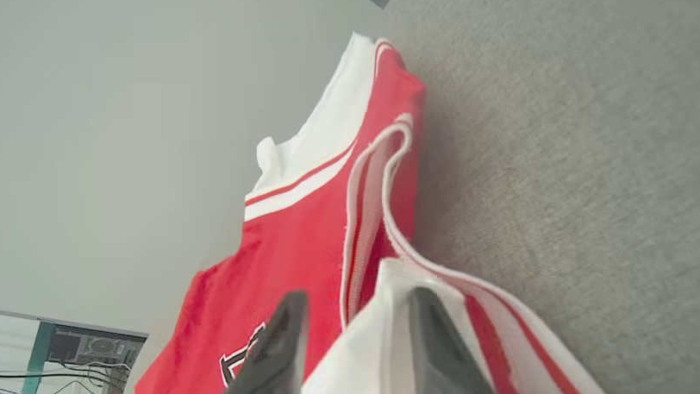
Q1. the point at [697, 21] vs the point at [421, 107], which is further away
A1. The point at [421, 107]

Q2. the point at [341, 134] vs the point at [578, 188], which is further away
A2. The point at [341, 134]

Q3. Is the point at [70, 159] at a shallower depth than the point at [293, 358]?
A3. No

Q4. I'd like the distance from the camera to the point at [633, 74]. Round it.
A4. ~12 cm

